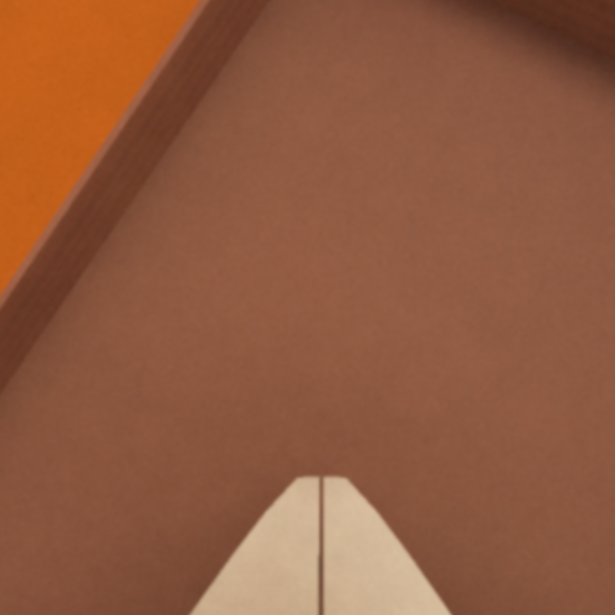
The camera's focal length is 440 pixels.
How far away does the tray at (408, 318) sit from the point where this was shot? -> About 103 mm from the camera.
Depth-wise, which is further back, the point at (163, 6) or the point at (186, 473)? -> the point at (163, 6)
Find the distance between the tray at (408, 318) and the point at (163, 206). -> Around 73 mm.
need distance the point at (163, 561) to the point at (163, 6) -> I'd say 156 mm.
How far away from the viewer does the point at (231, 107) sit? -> About 123 mm from the camera.
